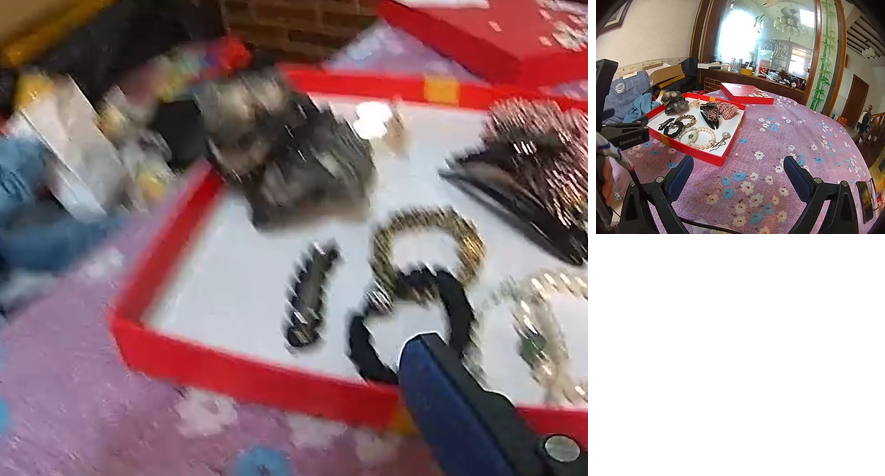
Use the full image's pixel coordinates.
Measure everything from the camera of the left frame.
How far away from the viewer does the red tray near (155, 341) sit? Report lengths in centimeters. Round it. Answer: 19 cm
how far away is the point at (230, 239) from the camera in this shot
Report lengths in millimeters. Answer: 268 mm
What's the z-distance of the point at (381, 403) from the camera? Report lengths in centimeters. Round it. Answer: 17 cm
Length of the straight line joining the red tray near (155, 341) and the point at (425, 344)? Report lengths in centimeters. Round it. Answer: 11 cm
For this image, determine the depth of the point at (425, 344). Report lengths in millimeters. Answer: 108 mm
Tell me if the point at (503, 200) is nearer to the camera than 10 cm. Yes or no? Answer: No
